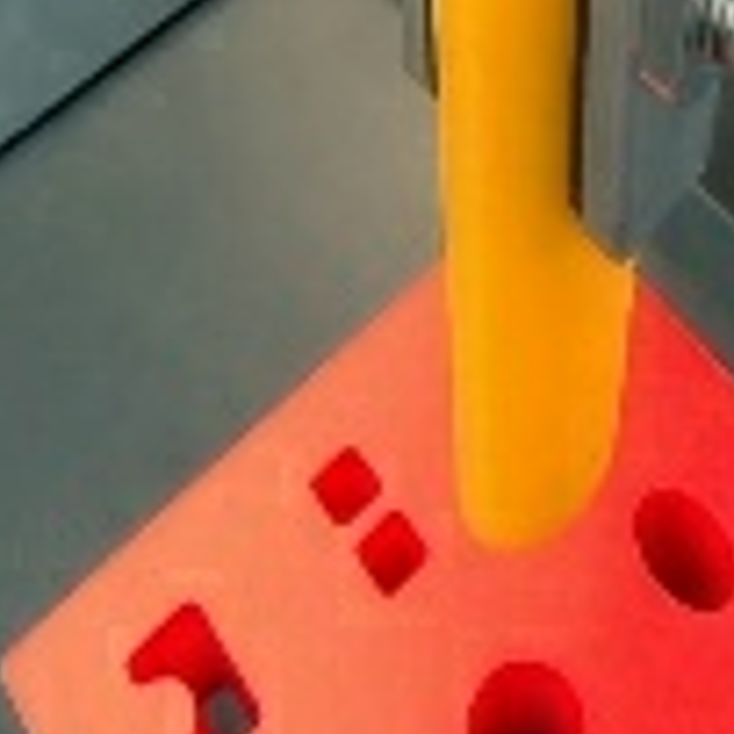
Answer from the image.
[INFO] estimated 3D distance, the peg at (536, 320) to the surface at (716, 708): 0.208 m
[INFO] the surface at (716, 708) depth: 0.329 m
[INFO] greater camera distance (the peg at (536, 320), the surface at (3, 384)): the surface at (3, 384)
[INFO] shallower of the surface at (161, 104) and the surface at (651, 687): the surface at (651, 687)
